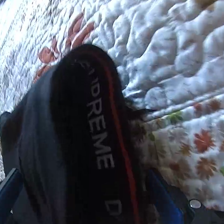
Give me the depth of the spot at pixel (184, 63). 4.1 inches
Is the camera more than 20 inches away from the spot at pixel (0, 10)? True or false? true
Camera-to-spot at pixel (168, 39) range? 4.3 inches
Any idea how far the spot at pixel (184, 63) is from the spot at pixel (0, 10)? 60.8 inches
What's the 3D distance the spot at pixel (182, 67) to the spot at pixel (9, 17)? 39.0 inches
